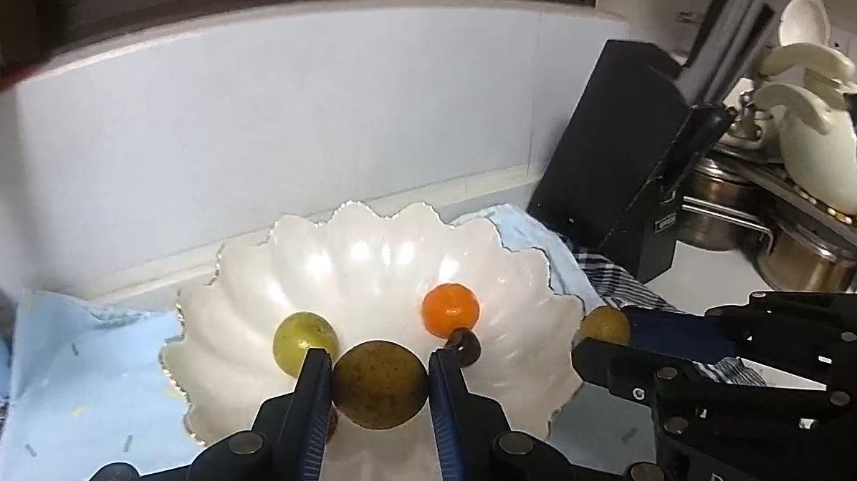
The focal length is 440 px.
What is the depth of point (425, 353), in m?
0.330
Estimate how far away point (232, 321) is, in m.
0.329
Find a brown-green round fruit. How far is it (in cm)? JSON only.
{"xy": [378, 377], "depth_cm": 11.1}
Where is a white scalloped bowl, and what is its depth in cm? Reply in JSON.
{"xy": [362, 270], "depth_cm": 39.3}
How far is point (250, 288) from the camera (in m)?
0.353
